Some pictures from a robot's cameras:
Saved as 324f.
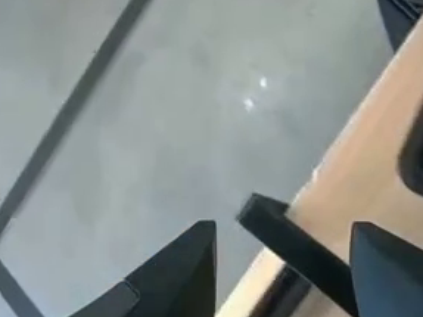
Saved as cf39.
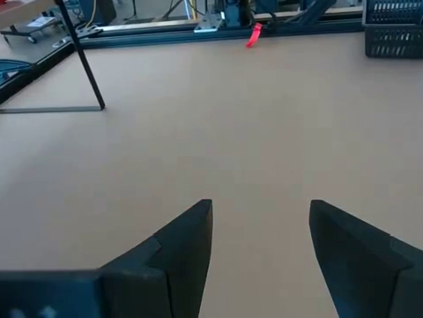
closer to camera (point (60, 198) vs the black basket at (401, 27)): Point (60, 198).
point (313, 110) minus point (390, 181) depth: 0.1 meters.
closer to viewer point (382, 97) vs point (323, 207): Point (323, 207).
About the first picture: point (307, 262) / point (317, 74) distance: 1.2 meters.
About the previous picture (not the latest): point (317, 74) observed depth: 1.3 meters.
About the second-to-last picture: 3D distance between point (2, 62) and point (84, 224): 0.8 meters.
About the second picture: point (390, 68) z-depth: 0.4 meters.
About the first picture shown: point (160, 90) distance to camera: 1.5 meters.
